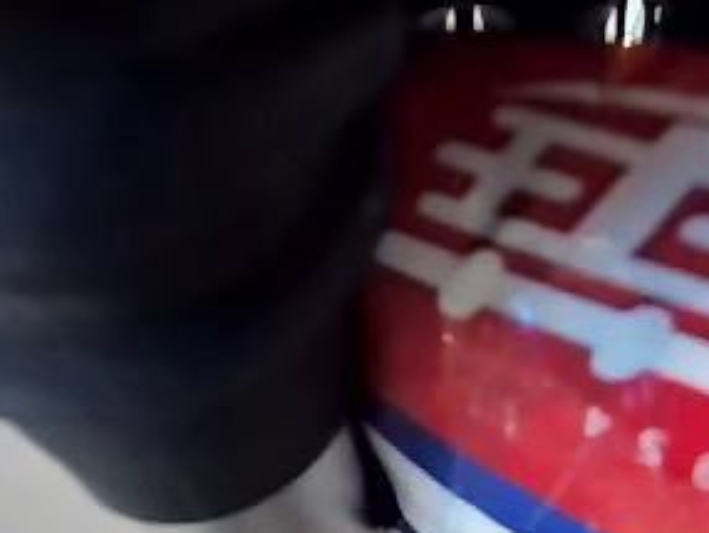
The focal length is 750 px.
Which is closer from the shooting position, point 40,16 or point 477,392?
point 40,16

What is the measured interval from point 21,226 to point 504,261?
0.04m

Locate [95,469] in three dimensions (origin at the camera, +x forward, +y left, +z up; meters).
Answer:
(0.078, 0.027, -0.021)

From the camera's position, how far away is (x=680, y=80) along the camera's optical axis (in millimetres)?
74

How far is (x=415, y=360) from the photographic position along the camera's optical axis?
82mm

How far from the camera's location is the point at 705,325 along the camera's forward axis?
6.8 centimetres

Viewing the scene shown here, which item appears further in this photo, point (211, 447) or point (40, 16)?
point (211, 447)

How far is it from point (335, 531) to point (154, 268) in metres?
0.04

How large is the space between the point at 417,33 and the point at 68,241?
0.04 m

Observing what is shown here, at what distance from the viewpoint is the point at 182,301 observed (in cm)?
7.0

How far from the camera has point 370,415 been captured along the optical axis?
8.5cm

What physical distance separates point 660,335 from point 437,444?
0.03 metres

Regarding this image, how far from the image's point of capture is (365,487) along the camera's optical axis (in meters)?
0.09

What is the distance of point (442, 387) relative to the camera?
0.08 meters

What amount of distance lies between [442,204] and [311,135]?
0.071ft

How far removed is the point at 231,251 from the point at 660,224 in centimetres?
4.1

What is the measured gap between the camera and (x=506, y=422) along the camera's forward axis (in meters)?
0.07

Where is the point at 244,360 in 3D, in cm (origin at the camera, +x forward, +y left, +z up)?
(7.3, 1.1, -0.9)

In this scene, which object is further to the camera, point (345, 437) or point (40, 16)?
point (345, 437)

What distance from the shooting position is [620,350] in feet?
0.23

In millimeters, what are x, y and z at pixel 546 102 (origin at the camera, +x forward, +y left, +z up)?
(81, -20, 17)
